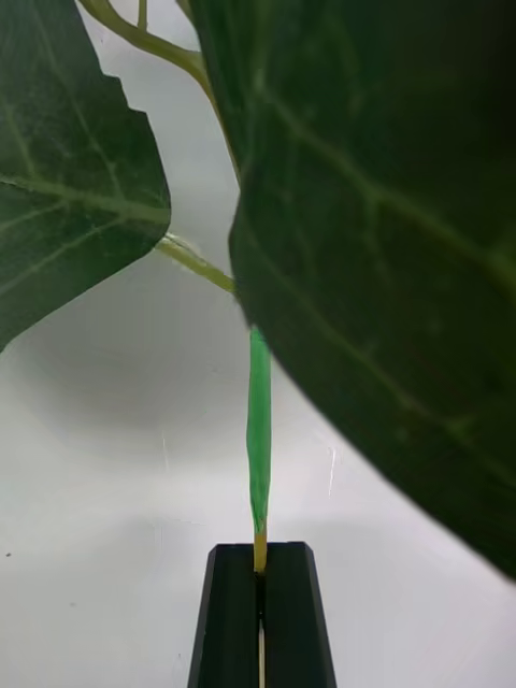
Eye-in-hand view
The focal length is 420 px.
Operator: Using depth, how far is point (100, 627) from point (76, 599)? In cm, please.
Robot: 1.4cm
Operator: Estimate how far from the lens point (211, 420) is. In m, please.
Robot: 0.141m
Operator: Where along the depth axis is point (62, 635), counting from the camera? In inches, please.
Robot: 6.0in
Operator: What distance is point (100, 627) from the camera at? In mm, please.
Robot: 154mm
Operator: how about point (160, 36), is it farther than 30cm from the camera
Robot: no
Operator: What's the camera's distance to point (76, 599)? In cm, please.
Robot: 15.1cm
